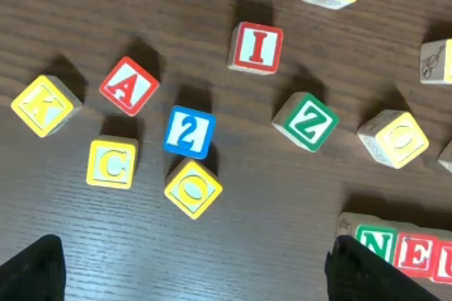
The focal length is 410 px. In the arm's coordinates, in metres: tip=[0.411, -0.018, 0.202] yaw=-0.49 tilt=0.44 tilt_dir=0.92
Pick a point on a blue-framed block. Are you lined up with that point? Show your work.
Blue-framed block: pixel (180, 149)
Spot straight below the gripper: (169, 153)
Error right in the picture ≈ 0.006 m
Error up in the picture ≈ 0.006 m
Picture right, in the arm's axes = (cos(yaw), sin(yaw)) = (cos(-0.49), sin(-0.49)) = (0.882, -0.471)
Picture up, in the arm's axes = (-sin(yaw), cos(yaw)) = (0.471, 0.882)
Move = error right × picture right + error up × picture up = 0.006 × (0.882, -0.471) + 0.006 × (0.471, 0.882) = (0.008, 0.002) m
Goal = tip + move = (0.411, -0.018) + (0.008, 0.002) = (0.419, -0.016) m
Distance to move = √(0.008² + 0.002²) = 0.008 m
Lined up (within 0.02 m)? 0.008 < 0.02, so yes
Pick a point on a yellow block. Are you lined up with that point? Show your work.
Yellow block: pixel (194, 187)
Spot straight below the gripper: (169, 153)
Error right in the picture ≈ 0.016 m
Error up in the picture ≈ -0.020 m
Picture right, in the arm's axes = (cos(yaw), sin(yaw)) = (cos(-0.49), sin(-0.49)) = (0.882, -0.471)
Picture up, in the arm's axes = (-sin(yaw), cos(yaw)) = (0.471, 0.882)
Move = error right × picture right + error up × picture up = 0.016 × (0.882, -0.471) + (-0.020) × (0.471, 0.882) = (0.005, -0.025) m
Goal = tip + move = (0.411, -0.018) + (0.005, -0.025) = (0.416, -0.043) m
Distance to move = √(0.005² + (-0.025)²) = 0.025 m
Lined up (within 0.02 m)? 0.025 ≥ 0.02, so no
